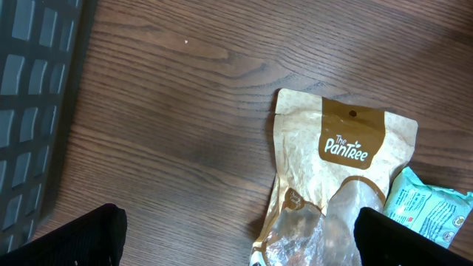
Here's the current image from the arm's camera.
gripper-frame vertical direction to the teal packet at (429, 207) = down
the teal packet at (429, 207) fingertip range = 246 millimetres
